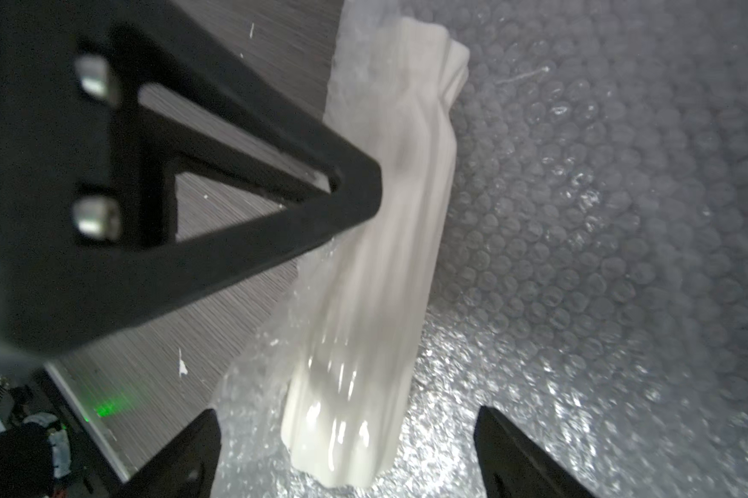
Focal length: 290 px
The straight-line distance between the gripper tips and the bubble wrap at pixel column 601, row 221 is 13.9 cm.
